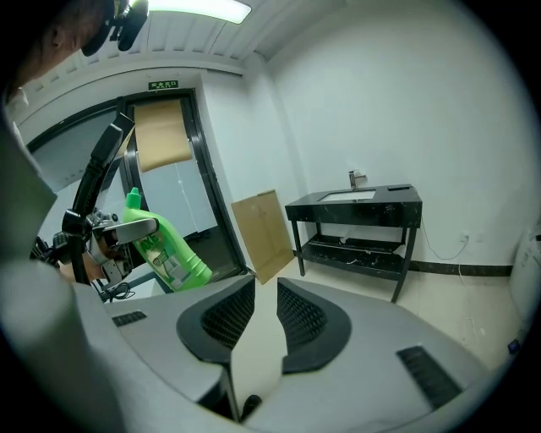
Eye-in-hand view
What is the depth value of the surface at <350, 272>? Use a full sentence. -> As far as I can tell, the surface at <350, 272> is 1138 mm from the camera.
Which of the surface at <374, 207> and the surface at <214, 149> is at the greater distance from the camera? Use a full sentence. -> Ranking the surface at <374, 207> and the surface at <214, 149> by depth, the farther comes out as the surface at <214, 149>.
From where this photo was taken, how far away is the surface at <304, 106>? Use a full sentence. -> The z-distance from the camera to the surface at <304, 106> is 1056 mm.
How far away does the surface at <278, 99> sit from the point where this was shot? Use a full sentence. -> The depth at the surface at <278, 99> is 1153 mm.
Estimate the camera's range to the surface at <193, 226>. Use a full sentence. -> In camera coordinates, the surface at <193, 226> has a depth of 1305 mm.
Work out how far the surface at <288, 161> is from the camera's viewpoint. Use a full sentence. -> Along the camera's viewing axis, the surface at <288, 161> is 1274 mm out.
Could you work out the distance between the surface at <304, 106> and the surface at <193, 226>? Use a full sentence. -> A string stretched from the surface at <304, 106> to the surface at <193, 226> would measure 1747 mm.
